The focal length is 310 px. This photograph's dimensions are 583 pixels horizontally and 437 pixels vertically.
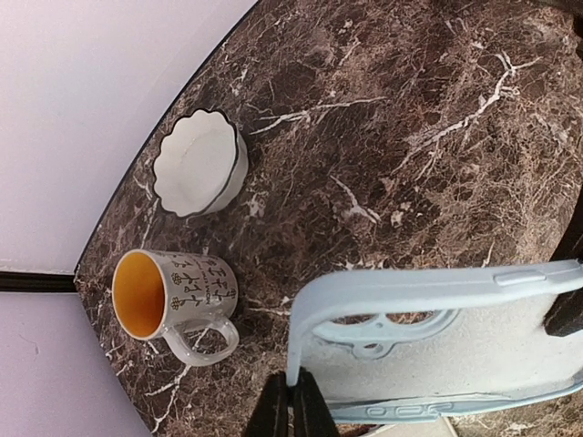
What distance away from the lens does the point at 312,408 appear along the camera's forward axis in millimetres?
68

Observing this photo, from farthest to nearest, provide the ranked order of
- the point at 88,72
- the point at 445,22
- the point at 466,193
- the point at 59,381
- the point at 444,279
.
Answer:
the point at 59,381
the point at 88,72
the point at 445,22
the point at 466,193
the point at 444,279

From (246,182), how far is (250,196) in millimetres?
19

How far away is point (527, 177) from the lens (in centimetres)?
23.4

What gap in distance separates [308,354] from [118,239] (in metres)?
0.48

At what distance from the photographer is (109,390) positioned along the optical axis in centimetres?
45.1

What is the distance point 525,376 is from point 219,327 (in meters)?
0.30

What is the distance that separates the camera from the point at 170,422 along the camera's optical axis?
1.248ft

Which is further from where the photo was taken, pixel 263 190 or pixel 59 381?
pixel 59 381

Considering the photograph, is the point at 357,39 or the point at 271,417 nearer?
the point at 271,417

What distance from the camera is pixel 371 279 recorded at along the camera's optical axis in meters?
0.07

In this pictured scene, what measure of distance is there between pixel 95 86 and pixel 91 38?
7.6 cm

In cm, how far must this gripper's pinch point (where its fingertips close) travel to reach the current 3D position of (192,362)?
19.7

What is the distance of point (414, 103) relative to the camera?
0.29 meters

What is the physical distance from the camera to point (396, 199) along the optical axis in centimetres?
29.2

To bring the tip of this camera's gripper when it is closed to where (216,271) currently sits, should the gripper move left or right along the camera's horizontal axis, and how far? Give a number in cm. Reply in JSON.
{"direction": "left", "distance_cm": 7.5}

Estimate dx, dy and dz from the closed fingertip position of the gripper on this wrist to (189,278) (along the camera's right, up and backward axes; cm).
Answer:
(-9.1, -0.1, -19.0)

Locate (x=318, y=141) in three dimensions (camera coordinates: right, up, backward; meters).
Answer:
(0.038, 0.086, -0.338)

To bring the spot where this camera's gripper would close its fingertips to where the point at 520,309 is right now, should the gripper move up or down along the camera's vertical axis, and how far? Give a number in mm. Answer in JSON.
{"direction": "up", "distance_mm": 26}

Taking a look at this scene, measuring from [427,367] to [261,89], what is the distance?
377 millimetres

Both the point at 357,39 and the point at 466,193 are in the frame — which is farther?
the point at 357,39

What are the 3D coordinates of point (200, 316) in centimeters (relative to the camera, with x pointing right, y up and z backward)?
(-8.2, -9.5, -29.0)

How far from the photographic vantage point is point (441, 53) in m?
0.29

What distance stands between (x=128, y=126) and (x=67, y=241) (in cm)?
26.9

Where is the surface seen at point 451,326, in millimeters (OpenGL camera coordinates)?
(48, -31, -78)

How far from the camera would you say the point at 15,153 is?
0.34m

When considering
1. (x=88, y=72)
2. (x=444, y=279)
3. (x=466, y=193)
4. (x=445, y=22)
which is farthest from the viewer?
(x=88, y=72)
